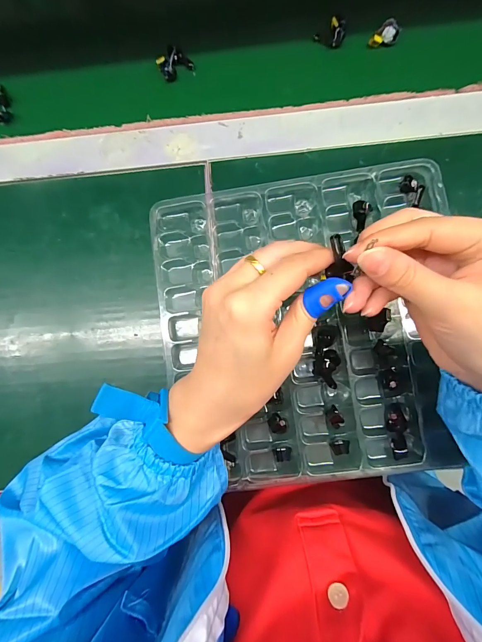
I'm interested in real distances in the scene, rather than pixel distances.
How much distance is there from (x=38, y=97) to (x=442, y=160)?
0.431 meters

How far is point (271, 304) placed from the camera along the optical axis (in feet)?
0.555

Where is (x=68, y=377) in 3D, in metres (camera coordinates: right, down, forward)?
(-0.162, 0.054, 0.299)

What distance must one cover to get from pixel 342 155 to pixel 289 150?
0.164 ft

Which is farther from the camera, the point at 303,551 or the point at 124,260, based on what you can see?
the point at 124,260

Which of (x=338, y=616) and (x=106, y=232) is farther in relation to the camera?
(x=106, y=232)

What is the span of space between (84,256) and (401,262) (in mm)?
277

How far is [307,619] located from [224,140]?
0.369 m

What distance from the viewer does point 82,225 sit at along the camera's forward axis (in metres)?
0.310

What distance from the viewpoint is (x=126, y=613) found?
0.205 m

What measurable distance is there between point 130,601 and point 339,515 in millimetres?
153

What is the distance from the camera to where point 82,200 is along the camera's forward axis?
0.312m

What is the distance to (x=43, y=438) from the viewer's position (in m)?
0.296

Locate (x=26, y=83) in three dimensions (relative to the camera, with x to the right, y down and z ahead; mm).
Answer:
(-234, -258, 346)

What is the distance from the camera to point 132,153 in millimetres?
315

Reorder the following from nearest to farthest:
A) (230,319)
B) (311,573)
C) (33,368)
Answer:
(230,319), (311,573), (33,368)

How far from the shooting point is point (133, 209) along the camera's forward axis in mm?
311

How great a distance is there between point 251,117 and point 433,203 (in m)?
0.187

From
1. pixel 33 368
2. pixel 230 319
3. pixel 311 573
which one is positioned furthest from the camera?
pixel 33 368

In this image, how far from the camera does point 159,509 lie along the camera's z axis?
212 mm

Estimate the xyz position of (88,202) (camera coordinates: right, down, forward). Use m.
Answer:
(-0.149, -0.116, 0.312)

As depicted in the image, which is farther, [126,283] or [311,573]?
[126,283]

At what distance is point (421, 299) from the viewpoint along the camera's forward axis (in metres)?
0.166
